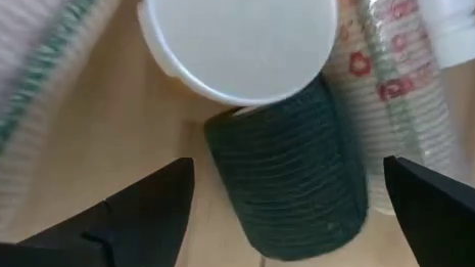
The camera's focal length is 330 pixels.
[INFO] vertical error from the gripper axis to the white-capped bottle at <239, 19>, wrist view: 5.0 cm up.
[INFO] wrist-cam gripper alignment to the dark green roll at <290, 191>: 0.4 cm left and 0.1 cm down.
[INFO] the white-capped bottle at <239, 19> lateral offset from jaws: 1.7 cm left.
